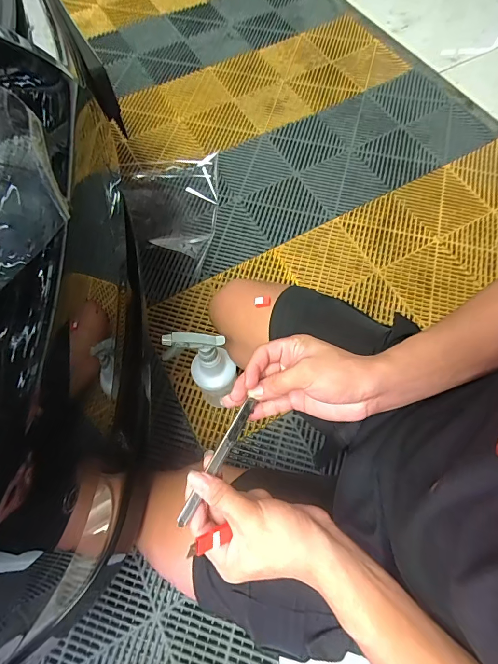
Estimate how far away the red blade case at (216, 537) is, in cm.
31.2
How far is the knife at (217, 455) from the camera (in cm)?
35.1
